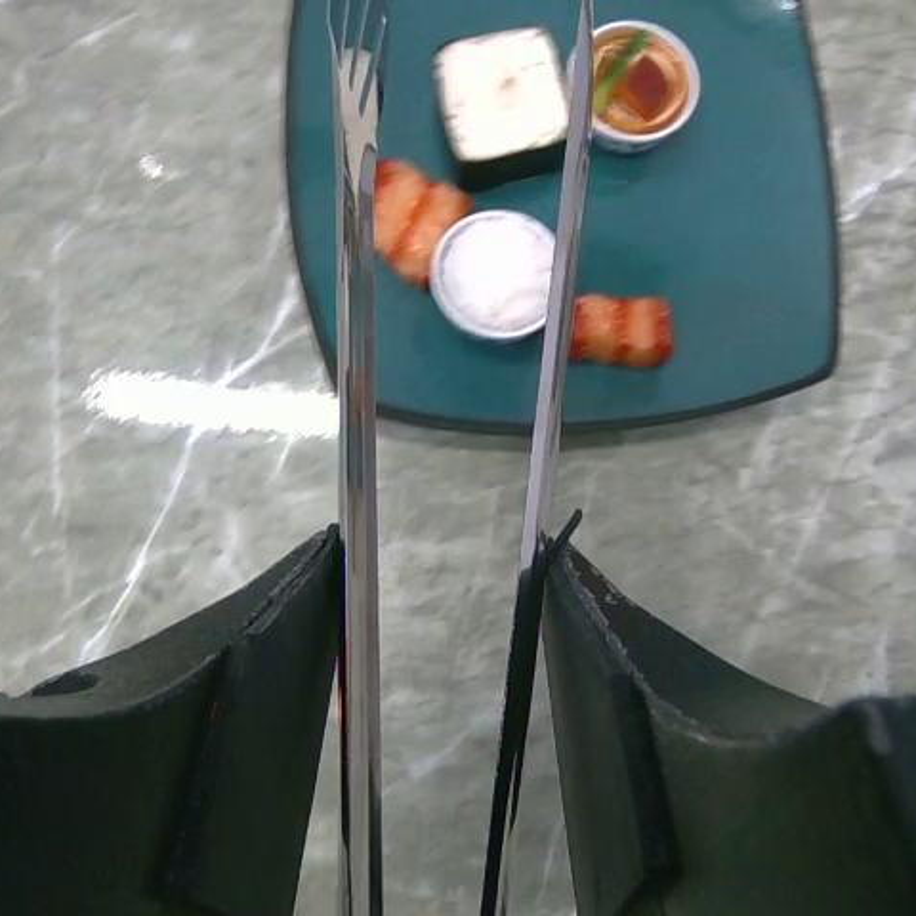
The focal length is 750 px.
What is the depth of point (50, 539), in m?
0.25
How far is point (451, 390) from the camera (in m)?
0.24
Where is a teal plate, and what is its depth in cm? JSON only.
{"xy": [743, 250], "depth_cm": 25.9}
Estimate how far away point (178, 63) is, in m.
0.27
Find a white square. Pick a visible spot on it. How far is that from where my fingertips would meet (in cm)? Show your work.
Where the fingertips would meet: pixel (442, 551), depth ≈ 14.9 cm
White square: pixel (499, 92), depth ≈ 23.7 cm
Ahead = object depth - fingertip depth = 23.7 - 14.9 = 8.8 cm
Right of the fingertips ≈ 1.4 cm
Down from the fingertips ≈ -13.6 cm
Distance = √(ahead² + right² + down²) = √(8.8² + 1.4² + (-13.6)²) = 16.3 cm
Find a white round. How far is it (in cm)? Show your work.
Location: (495, 273)
Opposite edges: (483, 338), (498, 211)
Size in the image = √((498 - 483)² + (338 - 211)²) = 128 px
Physical size ≈ 4.1 cm
Depth = focal length · physical size / size in the image = 750 · 4.1 / 128 = 24.0 cm
